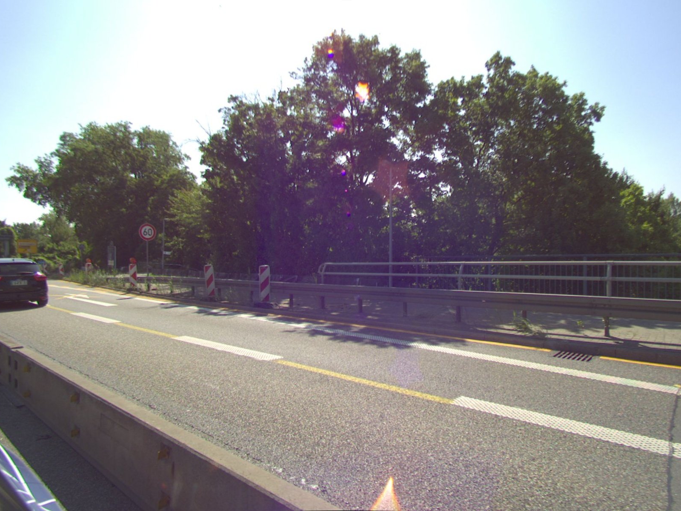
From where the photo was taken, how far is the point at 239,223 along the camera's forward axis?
22049 mm

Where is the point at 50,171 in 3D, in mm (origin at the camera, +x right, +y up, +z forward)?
(-39153, 11034, 58253)

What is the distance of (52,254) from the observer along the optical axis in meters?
74.9

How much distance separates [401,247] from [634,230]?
282 inches

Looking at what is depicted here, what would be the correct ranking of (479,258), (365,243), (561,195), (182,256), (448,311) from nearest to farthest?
1. (448,311)
2. (561,195)
3. (479,258)
4. (365,243)
5. (182,256)

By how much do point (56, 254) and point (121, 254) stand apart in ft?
132

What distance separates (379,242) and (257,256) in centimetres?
747

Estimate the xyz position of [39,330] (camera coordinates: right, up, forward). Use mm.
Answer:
(-6857, -1658, 9832)

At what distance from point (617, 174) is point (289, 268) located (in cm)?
1343

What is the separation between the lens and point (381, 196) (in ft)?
50.8

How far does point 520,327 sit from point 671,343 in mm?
2109

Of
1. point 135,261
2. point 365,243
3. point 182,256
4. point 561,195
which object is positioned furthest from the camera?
point 135,261

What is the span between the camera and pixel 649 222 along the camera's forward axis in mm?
14669

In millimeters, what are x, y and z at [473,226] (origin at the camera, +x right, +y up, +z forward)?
(4552, 973, 14449)

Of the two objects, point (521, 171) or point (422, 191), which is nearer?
point (521, 171)

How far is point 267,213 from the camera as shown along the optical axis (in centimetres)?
2015

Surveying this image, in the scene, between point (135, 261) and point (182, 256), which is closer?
point (182, 256)

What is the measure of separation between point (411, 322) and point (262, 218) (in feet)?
42.1

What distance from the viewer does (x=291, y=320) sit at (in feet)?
35.0

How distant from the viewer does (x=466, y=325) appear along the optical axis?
850 centimetres

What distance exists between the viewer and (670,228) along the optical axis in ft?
47.5

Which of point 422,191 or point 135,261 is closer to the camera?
point 422,191

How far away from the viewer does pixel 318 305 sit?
13003 mm
